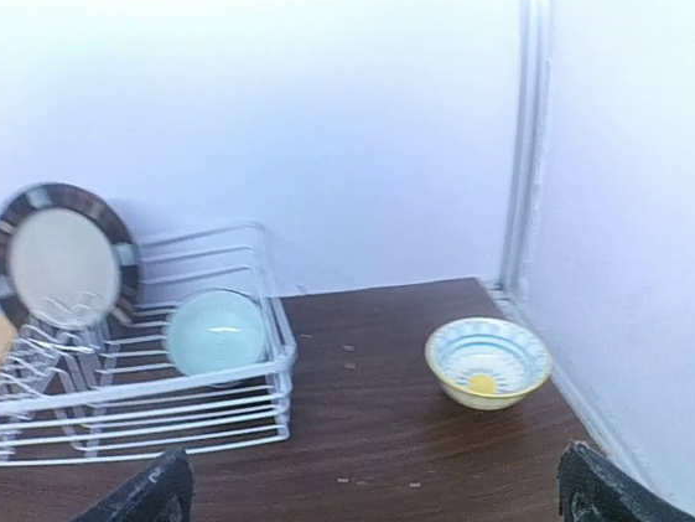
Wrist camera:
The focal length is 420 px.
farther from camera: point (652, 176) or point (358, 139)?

point (358, 139)

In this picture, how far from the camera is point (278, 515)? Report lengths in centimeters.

30.0 cm

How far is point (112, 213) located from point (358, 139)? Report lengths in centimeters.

32.1 cm

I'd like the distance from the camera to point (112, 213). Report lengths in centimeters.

43.9 cm

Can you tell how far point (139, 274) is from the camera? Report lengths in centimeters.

46.7 cm

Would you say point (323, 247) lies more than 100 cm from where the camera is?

nope

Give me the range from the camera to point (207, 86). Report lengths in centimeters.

46.8 cm

